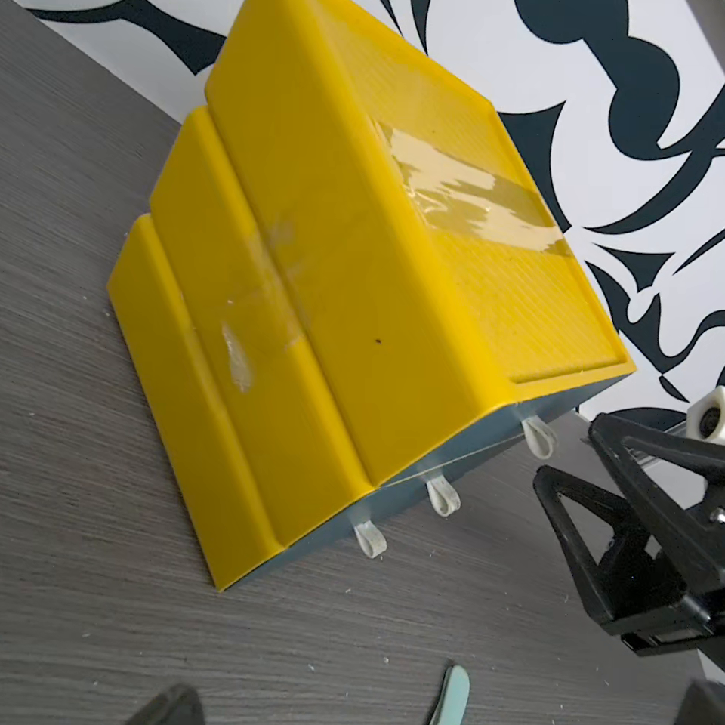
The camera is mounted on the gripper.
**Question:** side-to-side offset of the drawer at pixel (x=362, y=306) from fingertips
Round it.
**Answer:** Roughly 3 cm left for the drawer at pixel (x=362, y=306).

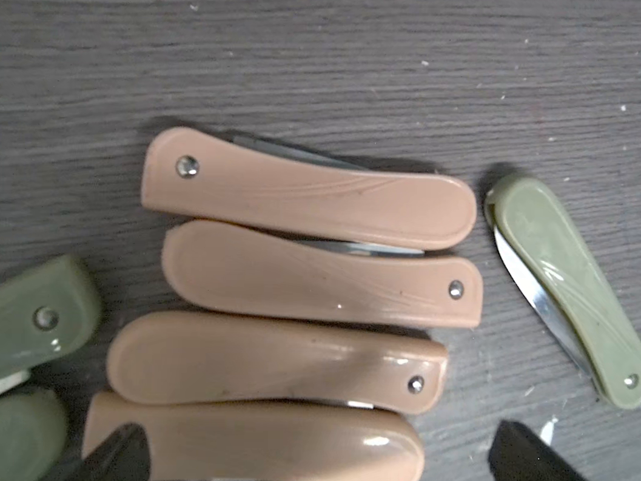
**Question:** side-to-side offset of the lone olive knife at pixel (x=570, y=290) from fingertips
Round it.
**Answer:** Roughly 9 cm right for the lone olive knife at pixel (x=570, y=290).

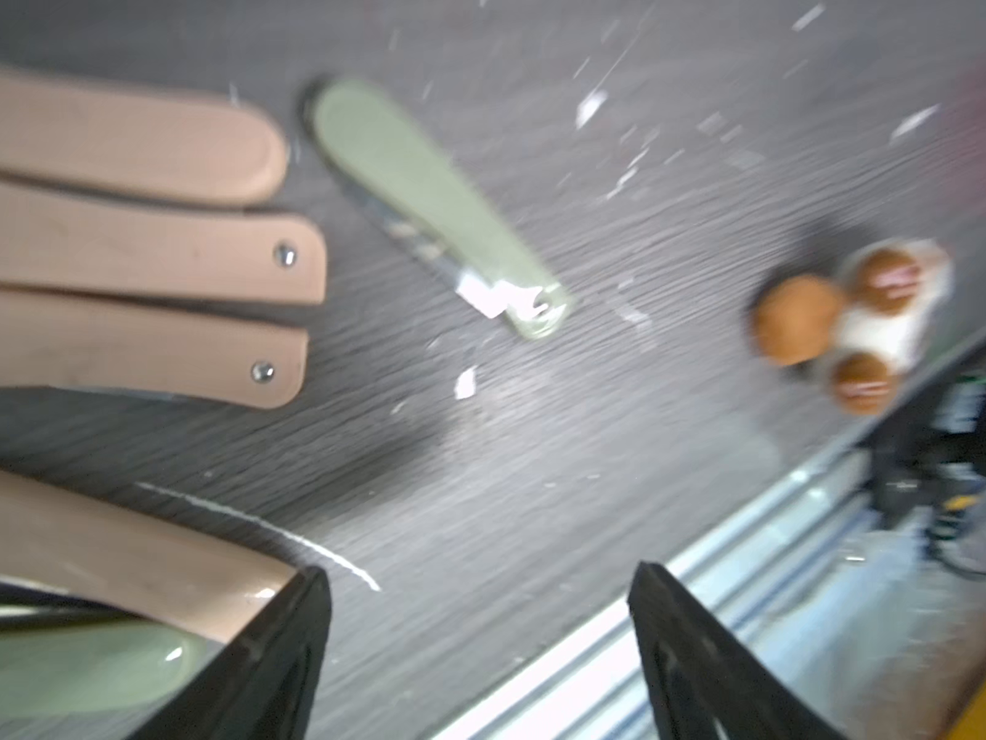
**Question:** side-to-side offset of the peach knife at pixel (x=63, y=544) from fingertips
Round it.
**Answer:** Roughly 10 cm left for the peach knife at pixel (x=63, y=544).

